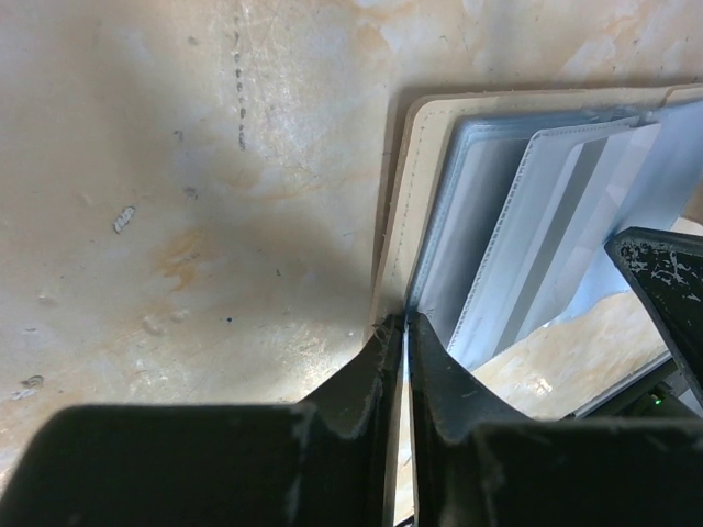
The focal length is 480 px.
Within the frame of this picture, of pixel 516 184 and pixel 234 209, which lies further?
pixel 516 184

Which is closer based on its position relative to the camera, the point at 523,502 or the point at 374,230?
the point at 523,502

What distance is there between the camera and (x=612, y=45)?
0.411 ft

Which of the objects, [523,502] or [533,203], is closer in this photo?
[523,502]

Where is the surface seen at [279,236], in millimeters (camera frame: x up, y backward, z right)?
(6, -112, -16)

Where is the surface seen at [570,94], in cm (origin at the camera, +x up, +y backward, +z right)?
(4.7, -12.7, 6.2)

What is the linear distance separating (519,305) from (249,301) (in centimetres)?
9.2

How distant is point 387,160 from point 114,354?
0.247ft

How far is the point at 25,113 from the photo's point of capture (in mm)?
77

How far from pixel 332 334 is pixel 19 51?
9.5 cm

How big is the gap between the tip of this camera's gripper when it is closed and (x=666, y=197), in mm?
119

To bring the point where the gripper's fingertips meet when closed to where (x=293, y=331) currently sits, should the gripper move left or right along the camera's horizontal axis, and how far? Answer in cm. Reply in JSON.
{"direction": "left", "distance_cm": 3.1}

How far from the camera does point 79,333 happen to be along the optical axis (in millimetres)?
103

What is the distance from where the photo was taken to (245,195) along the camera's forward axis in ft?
0.335

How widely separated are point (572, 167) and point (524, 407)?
0.550ft

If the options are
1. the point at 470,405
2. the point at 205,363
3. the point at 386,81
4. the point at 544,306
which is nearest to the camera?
the point at 470,405

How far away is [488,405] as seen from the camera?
78mm

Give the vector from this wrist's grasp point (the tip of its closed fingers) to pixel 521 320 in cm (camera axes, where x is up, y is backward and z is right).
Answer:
(-0.1, -1.9, 4.6)

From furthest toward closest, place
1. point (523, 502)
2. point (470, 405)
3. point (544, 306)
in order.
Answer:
point (544, 306) > point (470, 405) > point (523, 502)

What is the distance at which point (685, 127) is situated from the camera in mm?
156

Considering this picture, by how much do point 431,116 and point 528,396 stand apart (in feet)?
0.635

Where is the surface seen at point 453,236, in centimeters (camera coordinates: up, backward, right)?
(0.8, -13.1, 2.9)

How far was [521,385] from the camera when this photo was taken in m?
0.235

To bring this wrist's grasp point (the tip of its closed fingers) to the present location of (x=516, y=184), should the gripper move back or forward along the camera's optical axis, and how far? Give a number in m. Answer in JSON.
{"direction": "back", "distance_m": 0.024}

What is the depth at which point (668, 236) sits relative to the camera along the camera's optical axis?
0.159 meters

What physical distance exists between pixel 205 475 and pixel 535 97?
121 millimetres

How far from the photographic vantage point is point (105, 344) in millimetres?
107
